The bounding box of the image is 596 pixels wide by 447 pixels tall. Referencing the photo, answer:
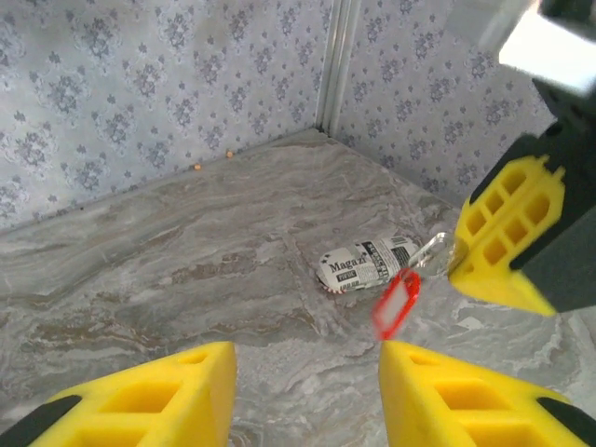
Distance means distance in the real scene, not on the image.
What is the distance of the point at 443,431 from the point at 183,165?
69.7 centimetres

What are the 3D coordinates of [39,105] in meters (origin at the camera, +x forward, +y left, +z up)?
(0.474, 0.345, 0.155)

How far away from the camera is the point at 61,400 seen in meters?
0.062

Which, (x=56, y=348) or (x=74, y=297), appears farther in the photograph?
(x=74, y=297)

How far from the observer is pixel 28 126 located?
1.563 feet

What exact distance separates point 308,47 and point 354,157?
0.248m

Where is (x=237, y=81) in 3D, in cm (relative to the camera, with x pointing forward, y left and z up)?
(67.9, 12.0, 26.6)

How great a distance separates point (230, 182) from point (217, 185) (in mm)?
24

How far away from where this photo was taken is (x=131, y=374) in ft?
0.233

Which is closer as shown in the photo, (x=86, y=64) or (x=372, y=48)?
(x=86, y=64)

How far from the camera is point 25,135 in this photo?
48.0 centimetres

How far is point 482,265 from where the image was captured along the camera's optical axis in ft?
0.494

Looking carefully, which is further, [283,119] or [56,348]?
[283,119]

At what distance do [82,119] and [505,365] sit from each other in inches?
25.66

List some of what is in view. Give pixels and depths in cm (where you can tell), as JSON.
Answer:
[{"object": "rolled printed paper", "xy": [366, 264], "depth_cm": 48.8}, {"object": "ring", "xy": [434, 250]}]

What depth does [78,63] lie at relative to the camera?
0.481 meters

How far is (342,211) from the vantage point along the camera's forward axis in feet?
2.070

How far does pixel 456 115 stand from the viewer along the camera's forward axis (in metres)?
0.693
